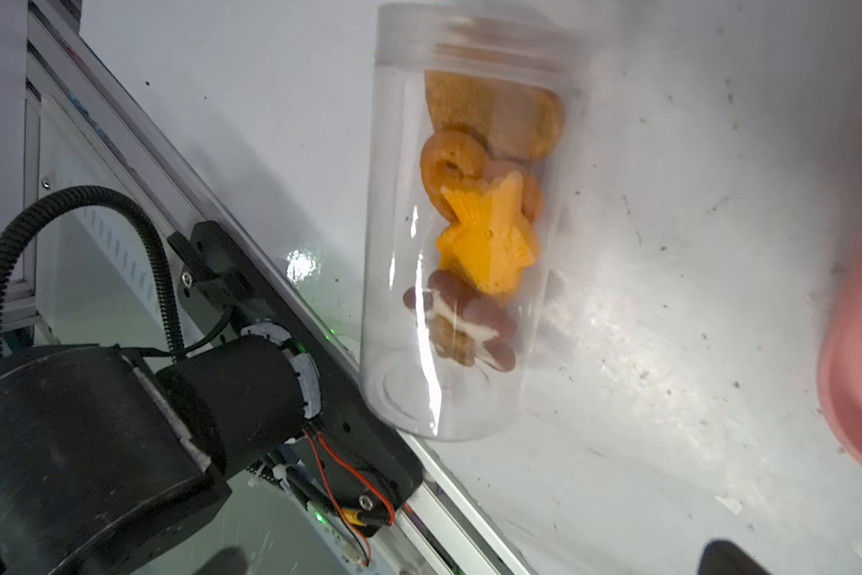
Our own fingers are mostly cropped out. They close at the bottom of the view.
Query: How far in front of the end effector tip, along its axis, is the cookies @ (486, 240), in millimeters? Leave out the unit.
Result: 94
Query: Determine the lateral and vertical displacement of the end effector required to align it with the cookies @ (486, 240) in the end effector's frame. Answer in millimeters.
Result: 4 right; 32 up
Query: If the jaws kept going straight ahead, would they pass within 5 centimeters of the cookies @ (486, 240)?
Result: Yes.
